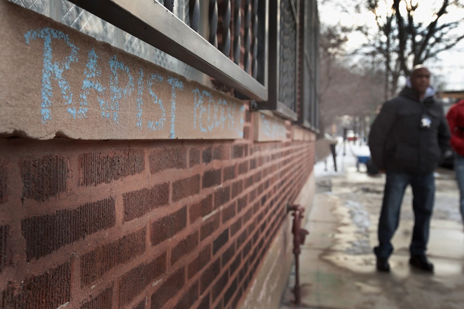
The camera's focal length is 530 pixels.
Length of the straight line joining the brick seen at 65,226 and the spot at pixel 20,79? I need it in centimeters. Round it.
22
Length of the straight line joining the spot at pixel 155,179 and the spot at pixel 144,92? I need it in centimeters. Round it.
16
Please tell me the depth of the brick seen at 65,226 as seen from the camera. I need it in centimeters. Round it.
79
Estimate the distance from the camera to the spot at pixel 155,179. I need it in centimeters. Round it.
95
